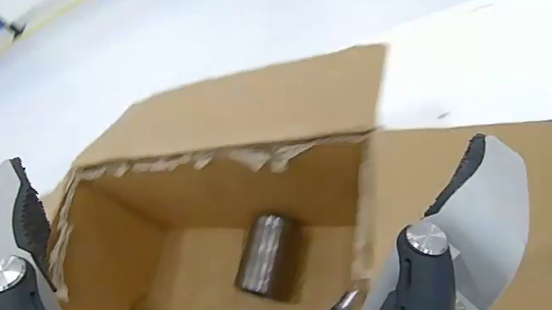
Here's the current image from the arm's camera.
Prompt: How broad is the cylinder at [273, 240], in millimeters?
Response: 55mm

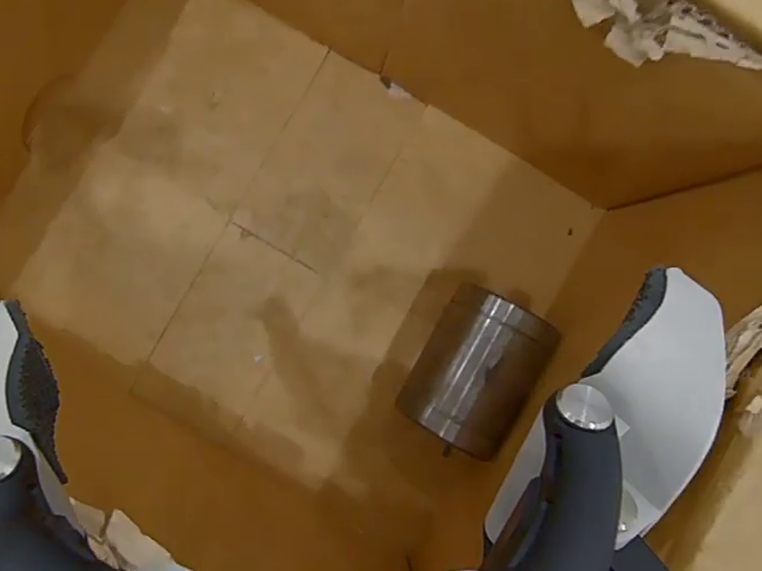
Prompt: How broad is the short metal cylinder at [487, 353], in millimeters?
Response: 52mm

